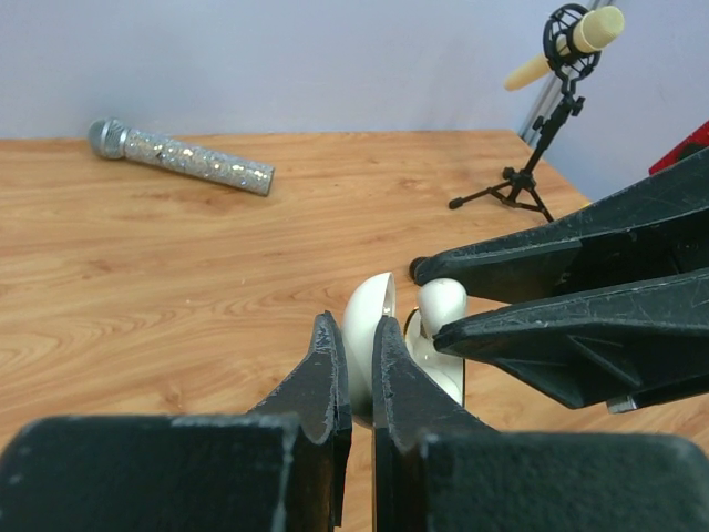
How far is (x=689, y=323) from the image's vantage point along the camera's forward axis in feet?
0.41

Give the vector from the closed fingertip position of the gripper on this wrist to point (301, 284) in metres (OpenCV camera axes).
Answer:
(-0.064, 0.002, 0.409)

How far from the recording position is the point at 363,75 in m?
0.77

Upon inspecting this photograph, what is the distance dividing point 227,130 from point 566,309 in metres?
0.68

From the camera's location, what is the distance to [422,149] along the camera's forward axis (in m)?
0.86

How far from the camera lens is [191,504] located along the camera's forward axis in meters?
0.03

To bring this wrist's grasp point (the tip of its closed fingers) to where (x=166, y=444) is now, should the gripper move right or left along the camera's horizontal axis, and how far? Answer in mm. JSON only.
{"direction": "left", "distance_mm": 16}

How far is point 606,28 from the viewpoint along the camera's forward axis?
0.59m

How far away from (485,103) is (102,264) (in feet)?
2.45

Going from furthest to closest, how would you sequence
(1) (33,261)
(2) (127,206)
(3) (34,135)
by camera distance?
1. (3) (34,135)
2. (2) (127,206)
3. (1) (33,261)

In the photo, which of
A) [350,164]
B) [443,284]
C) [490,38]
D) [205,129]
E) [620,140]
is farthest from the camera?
[620,140]

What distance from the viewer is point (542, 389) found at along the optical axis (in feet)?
0.53

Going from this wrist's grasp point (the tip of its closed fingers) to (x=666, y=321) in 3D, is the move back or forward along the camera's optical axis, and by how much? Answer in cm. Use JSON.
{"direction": "back", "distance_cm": 2.2}

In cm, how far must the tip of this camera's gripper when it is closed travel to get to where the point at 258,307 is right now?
38.4

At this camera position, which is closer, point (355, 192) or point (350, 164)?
point (355, 192)

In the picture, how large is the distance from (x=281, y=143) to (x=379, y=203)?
0.19m

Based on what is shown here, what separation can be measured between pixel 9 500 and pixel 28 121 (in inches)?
28.00

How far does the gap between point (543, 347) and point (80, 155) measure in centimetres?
64.4

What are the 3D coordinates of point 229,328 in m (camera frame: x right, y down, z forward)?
(-0.127, 0.064, 0.490)

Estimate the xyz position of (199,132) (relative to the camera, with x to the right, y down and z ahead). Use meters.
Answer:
(-0.227, -0.196, 0.711)

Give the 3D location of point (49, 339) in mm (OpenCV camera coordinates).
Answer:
(-274, 66, 433)

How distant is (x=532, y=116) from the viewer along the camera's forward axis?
1011 mm

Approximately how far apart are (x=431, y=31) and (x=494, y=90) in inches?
8.60

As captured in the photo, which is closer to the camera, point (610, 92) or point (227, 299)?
point (227, 299)

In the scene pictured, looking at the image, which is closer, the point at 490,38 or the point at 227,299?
the point at 227,299

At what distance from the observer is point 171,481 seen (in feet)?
0.10

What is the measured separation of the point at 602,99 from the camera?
2.941 ft
